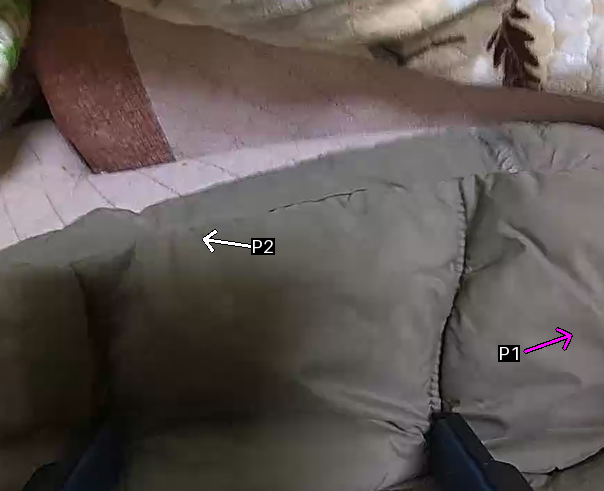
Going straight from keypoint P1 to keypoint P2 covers 94 mm.
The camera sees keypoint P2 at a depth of 100 mm.
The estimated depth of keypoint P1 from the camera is 91 mm.
